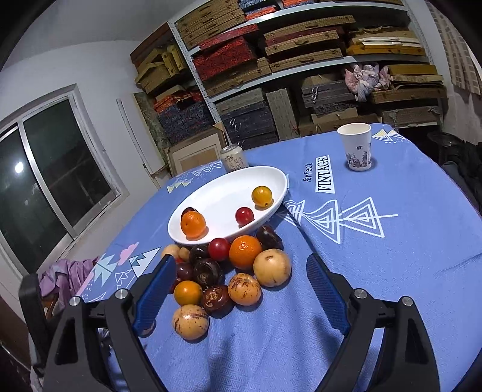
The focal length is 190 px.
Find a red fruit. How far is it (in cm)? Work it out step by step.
Location: (218, 248)
Opposite edges: (219, 238), (219, 261)
Size in pixels = 261 - 238 = 23 px
Real size ≈ 3.1 cm
Distance = focal length × real size / size in pixels = 190 × 3.1 / 23 = 25.6 cm
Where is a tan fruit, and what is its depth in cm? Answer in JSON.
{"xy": [271, 267], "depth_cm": 19.3}
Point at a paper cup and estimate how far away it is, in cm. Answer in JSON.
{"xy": [355, 135], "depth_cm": 27.3}
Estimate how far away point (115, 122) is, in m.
1.197
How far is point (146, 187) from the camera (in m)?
1.489
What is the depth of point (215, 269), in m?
0.227
